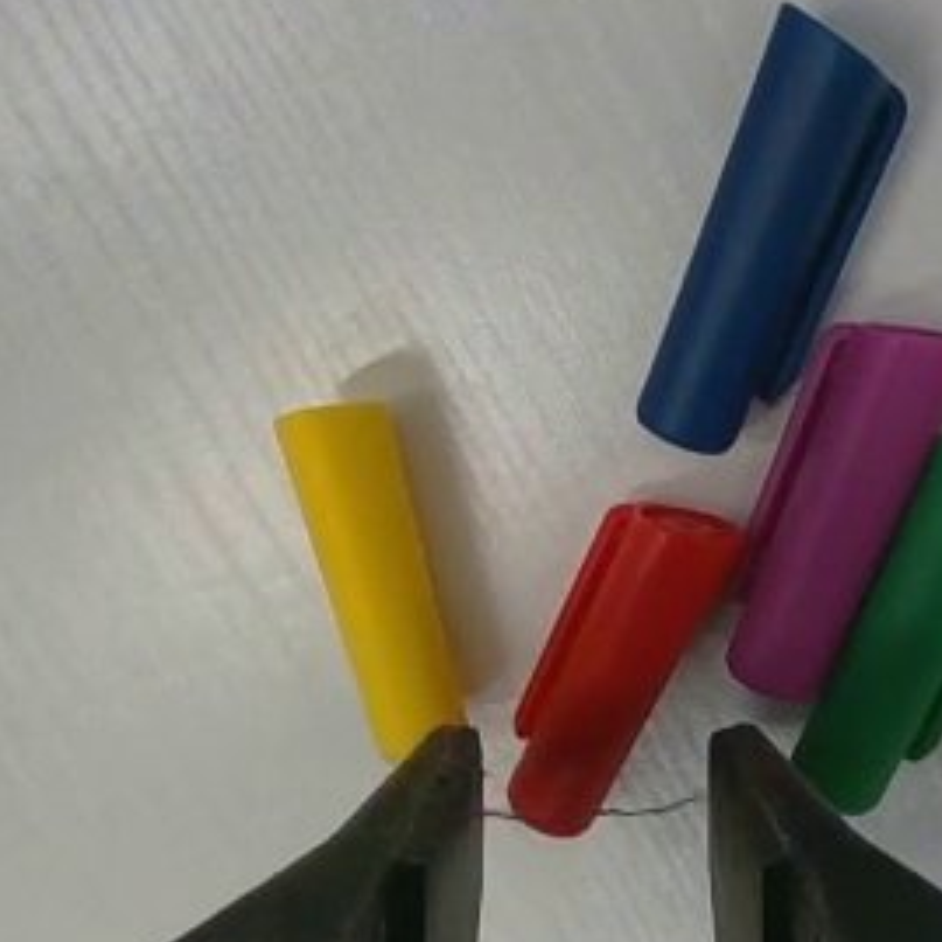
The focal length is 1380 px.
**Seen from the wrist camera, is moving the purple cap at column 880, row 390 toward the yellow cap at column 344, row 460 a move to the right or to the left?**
left

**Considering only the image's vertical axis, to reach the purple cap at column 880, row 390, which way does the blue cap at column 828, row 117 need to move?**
down

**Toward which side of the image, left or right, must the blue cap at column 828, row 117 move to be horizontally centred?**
left

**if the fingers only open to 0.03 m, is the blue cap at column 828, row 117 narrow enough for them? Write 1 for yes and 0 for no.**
1

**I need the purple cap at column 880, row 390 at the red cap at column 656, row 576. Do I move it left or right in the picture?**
left

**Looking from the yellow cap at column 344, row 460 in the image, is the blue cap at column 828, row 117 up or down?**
up

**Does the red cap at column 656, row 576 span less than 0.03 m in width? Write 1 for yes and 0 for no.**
1

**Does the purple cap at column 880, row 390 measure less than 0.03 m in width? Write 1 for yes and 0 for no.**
1

